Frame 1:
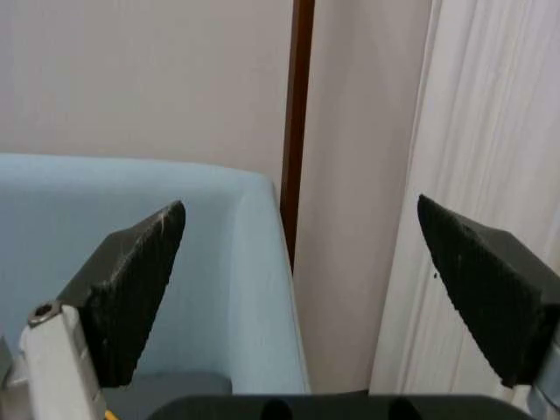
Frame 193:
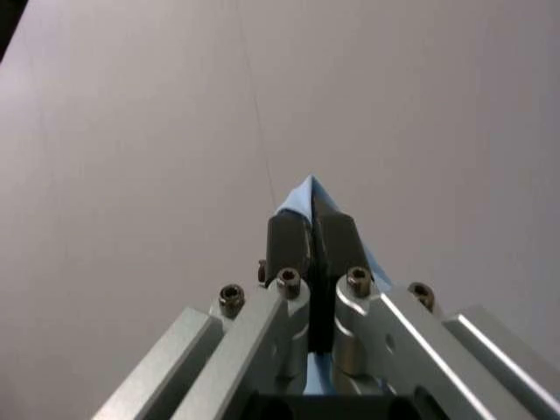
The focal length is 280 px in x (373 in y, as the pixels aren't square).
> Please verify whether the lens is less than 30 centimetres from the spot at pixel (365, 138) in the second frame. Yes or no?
no
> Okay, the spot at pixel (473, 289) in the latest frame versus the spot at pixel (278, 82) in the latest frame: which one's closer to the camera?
the spot at pixel (473, 289) in the latest frame
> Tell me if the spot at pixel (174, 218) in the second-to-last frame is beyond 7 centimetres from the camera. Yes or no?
yes
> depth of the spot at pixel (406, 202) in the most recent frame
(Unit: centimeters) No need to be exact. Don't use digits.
forty-five centimetres
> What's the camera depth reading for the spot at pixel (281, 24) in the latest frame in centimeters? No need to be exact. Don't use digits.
fifty-six centimetres
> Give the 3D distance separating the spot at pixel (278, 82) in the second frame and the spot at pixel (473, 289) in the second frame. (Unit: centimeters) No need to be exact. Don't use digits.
forty-four centimetres
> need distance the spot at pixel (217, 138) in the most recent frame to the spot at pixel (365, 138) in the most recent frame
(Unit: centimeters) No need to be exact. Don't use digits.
thirty-six centimetres
